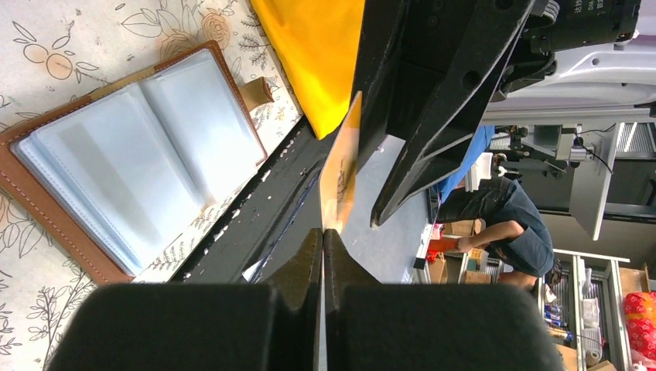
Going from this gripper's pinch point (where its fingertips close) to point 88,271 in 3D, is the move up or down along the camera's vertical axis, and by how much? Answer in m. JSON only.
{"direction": "down", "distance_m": 0.028}

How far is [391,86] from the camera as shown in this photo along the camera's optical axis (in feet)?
0.59

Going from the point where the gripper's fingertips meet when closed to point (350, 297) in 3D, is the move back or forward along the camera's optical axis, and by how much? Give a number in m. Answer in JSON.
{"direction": "back", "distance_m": 0.116}

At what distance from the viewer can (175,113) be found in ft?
0.71

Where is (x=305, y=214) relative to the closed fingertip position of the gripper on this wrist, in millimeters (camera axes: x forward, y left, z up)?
(224, 25, -10)

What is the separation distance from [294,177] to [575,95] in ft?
1.13

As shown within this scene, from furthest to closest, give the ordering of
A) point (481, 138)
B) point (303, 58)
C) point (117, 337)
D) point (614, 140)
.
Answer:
point (481, 138) → point (614, 140) → point (303, 58) → point (117, 337)

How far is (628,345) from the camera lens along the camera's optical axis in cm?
296.3

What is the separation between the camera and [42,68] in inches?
6.49

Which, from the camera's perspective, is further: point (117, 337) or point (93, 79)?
point (93, 79)

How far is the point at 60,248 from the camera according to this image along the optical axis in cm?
17.6

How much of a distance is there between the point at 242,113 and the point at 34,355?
0.19m

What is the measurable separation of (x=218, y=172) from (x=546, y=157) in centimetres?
136.6

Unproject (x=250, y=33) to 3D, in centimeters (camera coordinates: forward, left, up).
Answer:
(28.5, 6.8, 13.4)

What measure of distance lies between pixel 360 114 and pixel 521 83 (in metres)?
0.21

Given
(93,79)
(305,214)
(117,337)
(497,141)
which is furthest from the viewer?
(497,141)

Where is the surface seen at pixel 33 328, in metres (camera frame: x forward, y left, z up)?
(0.169, 0.152, -0.071)

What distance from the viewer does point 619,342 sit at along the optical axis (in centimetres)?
302.1

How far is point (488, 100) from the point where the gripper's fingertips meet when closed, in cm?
11.0

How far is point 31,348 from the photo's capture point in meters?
0.17

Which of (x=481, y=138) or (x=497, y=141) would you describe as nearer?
(x=481, y=138)

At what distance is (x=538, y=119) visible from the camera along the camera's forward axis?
2.059 ft

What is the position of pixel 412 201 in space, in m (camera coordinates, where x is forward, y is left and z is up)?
(0.733, -0.183, -0.027)

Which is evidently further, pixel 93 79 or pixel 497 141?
pixel 497 141

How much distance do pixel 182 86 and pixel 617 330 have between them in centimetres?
424.3

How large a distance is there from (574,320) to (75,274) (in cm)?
425.3

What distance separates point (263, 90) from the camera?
10.87 inches
